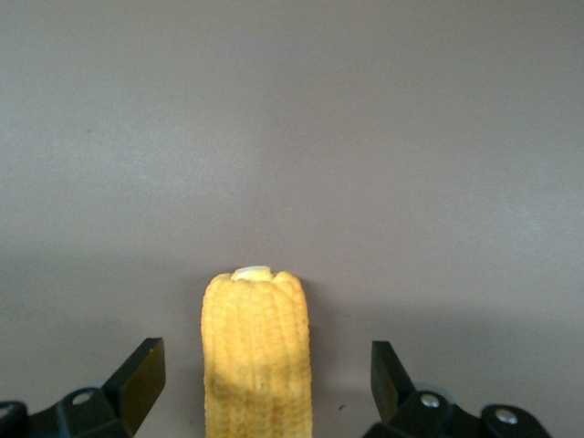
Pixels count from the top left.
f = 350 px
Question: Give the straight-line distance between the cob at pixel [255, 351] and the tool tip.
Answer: 0.015 metres

